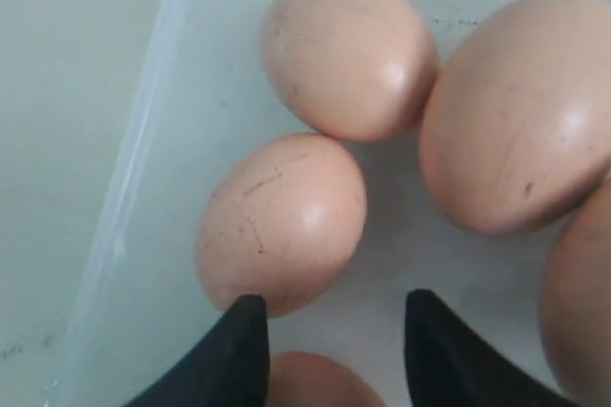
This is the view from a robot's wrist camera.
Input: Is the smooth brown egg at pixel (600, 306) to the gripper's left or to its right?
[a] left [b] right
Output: b
